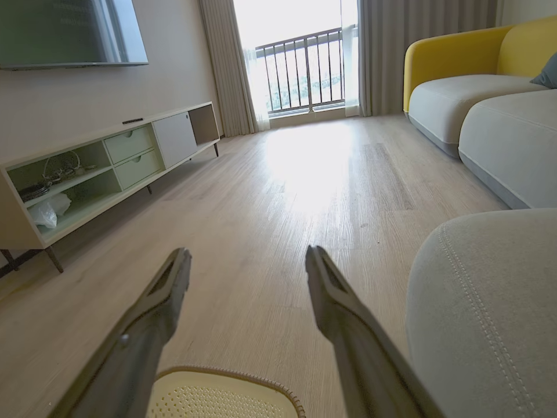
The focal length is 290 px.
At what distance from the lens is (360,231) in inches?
44.60

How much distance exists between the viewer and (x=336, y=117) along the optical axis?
3.369 m

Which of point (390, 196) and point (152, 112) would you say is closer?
point (390, 196)

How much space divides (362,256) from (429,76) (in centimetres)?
204.4

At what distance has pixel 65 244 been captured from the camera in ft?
4.623

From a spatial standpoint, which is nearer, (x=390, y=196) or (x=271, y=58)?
(x=390, y=196)

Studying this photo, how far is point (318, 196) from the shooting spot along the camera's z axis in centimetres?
149.0

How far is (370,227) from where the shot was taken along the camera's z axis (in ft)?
3.757

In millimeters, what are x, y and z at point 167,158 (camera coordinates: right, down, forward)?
(-724, -334, 1816)

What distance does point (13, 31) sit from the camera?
110.3cm

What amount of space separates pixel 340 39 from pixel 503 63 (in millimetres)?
1583

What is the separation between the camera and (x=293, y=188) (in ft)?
5.359

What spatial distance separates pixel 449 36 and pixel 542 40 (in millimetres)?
692

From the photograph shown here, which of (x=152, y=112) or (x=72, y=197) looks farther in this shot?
(x=152, y=112)

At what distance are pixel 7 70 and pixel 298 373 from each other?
169.1cm

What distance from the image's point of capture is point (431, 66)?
7.660 ft

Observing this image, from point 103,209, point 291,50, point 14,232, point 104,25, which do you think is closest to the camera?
point 14,232

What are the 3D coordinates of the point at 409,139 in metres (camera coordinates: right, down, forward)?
(0.929, -0.498, 2.148)

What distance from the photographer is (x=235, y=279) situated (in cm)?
96.3

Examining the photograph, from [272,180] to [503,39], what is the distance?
1.904 meters

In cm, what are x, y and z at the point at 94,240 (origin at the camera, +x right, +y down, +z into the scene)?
(-95.4, 16.6, 139.3)

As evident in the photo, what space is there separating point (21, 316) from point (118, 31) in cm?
174.9

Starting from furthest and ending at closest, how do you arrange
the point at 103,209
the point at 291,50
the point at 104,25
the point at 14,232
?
the point at 291,50, the point at 104,25, the point at 103,209, the point at 14,232
